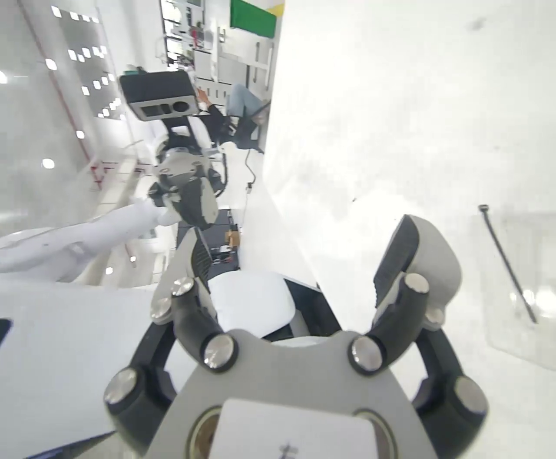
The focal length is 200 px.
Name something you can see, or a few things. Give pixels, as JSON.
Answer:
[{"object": "clear plastic sheet", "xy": [520, 304]}]

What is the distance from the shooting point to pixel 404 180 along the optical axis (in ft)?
0.746

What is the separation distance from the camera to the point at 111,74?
188.81 inches

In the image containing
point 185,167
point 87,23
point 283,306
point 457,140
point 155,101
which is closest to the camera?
point 457,140

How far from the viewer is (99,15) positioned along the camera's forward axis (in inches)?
164.39

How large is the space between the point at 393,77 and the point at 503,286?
24.1 cm

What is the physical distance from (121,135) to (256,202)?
503.5 centimetres

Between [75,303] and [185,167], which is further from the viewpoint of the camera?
[75,303]

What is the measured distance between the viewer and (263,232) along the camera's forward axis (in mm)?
3018

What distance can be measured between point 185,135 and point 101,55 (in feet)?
23.398

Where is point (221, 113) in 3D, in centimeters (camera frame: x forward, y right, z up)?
(209.7, -79.9, 109.4)

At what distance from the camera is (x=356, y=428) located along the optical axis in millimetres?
48

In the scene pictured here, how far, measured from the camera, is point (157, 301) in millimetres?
79

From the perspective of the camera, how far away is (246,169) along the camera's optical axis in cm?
368.6

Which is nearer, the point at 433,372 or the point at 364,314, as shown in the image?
the point at 433,372

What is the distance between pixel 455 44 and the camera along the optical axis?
177mm

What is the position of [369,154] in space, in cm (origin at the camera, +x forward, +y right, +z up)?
(27.2, 10.5, 8.4)

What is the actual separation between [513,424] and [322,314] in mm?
642
